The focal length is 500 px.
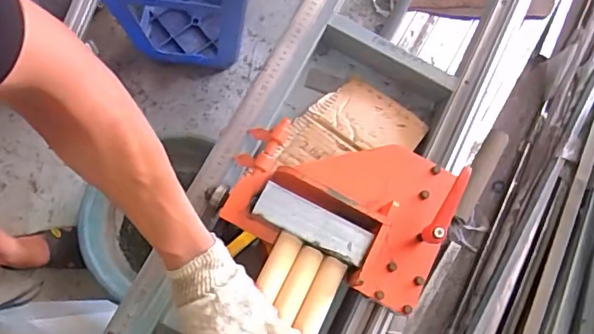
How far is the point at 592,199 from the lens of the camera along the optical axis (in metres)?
1.256

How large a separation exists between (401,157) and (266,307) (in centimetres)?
24.0

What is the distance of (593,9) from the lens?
1.459 meters

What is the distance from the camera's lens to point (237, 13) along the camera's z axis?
132.3 centimetres

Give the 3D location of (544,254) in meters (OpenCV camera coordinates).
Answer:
(0.623, 0.220, 1.233)

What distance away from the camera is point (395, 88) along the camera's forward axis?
2.461ft

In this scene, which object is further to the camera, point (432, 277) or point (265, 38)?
point (265, 38)

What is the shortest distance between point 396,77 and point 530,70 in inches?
35.08

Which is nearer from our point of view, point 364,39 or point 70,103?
point 70,103

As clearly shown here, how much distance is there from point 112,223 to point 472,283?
896 millimetres

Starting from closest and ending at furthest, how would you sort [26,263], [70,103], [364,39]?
[70,103] < [364,39] < [26,263]

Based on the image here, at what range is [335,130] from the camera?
2.208 ft

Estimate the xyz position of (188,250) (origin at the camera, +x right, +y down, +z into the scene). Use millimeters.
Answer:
(-103, 80, 472)

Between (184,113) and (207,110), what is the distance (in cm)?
6.1

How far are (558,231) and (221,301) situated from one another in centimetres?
106.3

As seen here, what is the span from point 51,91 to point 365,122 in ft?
1.445

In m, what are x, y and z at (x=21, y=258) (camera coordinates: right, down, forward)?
(-0.593, 0.198, 1.071)

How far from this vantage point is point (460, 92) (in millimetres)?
696

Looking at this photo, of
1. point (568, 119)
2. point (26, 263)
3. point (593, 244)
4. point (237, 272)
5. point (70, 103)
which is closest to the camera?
point (70, 103)

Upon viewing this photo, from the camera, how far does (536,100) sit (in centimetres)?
141.6

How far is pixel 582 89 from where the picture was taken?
1372 millimetres

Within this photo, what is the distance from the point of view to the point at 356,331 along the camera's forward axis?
59.6 centimetres

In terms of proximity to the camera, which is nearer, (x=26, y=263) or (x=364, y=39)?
(x=364, y=39)
